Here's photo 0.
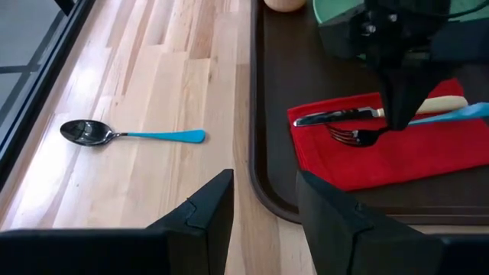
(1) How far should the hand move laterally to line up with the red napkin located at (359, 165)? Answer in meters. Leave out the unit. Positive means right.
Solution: 0.12
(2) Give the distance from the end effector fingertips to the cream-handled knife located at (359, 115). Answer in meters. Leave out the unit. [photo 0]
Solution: 0.25
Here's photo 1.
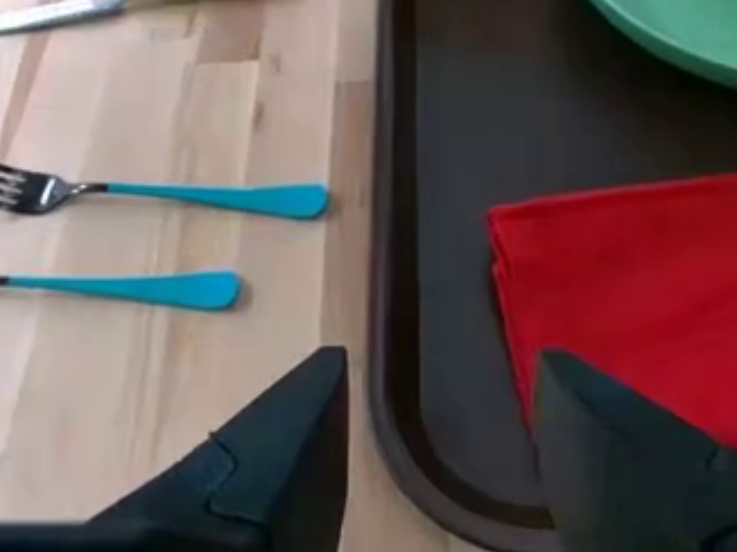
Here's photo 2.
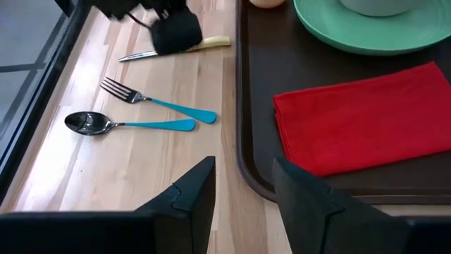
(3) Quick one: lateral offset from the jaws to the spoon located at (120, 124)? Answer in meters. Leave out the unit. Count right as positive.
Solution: -0.18
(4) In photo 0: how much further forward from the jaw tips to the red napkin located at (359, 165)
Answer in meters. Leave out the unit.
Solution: 0.16
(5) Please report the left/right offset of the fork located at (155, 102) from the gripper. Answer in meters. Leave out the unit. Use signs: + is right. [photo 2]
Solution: -0.13
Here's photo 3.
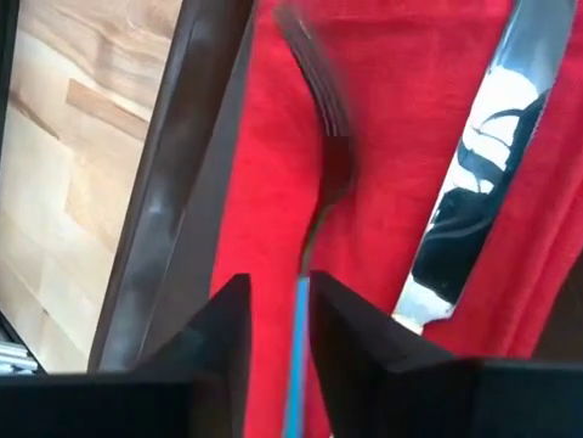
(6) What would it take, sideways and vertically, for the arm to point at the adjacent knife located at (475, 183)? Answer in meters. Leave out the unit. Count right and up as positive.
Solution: 0.06, 0.03
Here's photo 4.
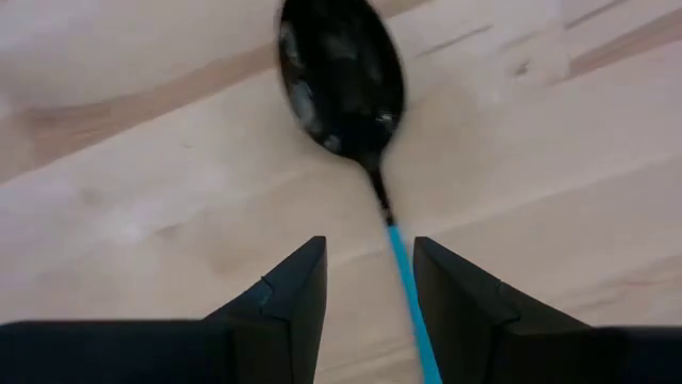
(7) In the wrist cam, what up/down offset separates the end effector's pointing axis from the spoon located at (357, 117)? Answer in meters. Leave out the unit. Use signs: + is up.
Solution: 0.04
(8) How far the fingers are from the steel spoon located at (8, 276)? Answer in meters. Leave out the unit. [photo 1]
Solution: 0.31
